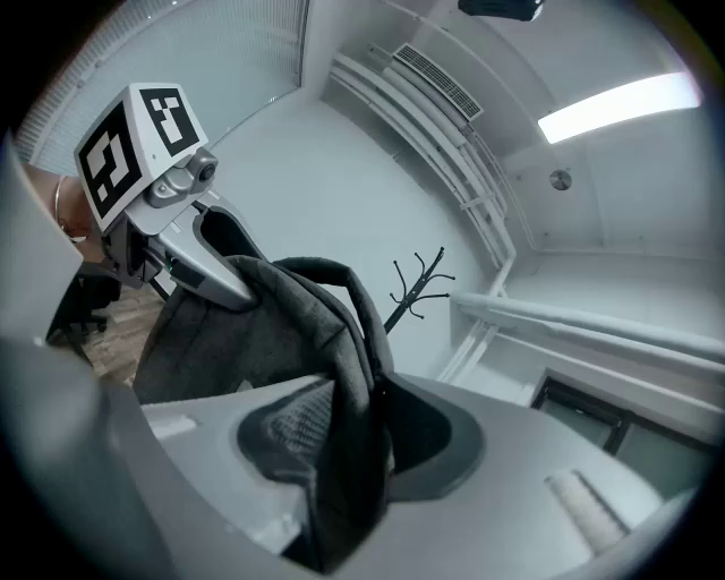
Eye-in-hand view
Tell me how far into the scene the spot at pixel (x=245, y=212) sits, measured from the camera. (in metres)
1.26

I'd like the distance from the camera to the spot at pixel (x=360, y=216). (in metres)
1.55

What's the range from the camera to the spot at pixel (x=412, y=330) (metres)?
1.88

